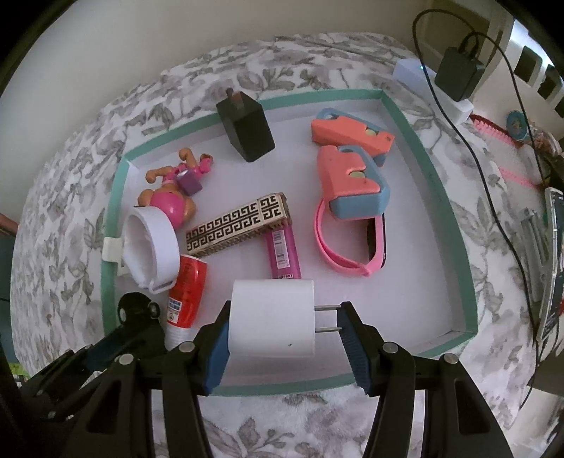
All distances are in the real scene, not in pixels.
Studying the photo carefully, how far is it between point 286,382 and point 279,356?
5.0 centimetres

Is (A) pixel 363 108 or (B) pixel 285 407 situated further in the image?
(A) pixel 363 108

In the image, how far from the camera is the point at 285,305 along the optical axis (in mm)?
102

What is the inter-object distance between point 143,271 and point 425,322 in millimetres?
206

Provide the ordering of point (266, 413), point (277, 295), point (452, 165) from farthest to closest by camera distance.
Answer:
point (452, 165) > point (266, 413) > point (277, 295)

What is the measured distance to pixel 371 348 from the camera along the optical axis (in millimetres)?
76

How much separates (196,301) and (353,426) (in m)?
0.153

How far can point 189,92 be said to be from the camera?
0.768 ft

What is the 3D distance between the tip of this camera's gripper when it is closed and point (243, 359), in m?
0.057

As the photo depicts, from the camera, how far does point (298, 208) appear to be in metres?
0.164

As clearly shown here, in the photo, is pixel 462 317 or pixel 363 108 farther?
pixel 363 108

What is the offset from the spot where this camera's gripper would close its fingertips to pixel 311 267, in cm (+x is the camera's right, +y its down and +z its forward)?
(1.7, -2.3, 2.3)

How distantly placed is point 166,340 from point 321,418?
131 millimetres

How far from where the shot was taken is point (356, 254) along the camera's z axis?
149 millimetres

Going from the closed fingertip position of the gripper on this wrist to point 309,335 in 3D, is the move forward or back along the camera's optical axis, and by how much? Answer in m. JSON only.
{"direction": "back", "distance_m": 0.034}

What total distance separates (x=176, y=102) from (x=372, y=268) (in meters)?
0.309

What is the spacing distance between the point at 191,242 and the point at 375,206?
0.421 ft

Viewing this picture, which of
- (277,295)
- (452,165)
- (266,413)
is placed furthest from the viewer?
(452,165)

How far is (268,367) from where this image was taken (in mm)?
138

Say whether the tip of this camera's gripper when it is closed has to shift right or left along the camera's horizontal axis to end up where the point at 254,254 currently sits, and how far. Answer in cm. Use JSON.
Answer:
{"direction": "left", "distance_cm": 2.4}

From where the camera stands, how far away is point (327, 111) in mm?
165

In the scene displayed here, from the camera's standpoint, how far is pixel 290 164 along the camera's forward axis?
0.575 feet

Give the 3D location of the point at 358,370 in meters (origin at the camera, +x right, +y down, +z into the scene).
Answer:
(0.031, 0.051, 0.078)

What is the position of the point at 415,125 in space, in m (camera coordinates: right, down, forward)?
(0.141, -0.134, 0.177)

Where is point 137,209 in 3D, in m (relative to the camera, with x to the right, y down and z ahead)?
(-0.100, -0.026, 0.119)

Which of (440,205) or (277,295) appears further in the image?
(440,205)

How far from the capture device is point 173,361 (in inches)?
2.59
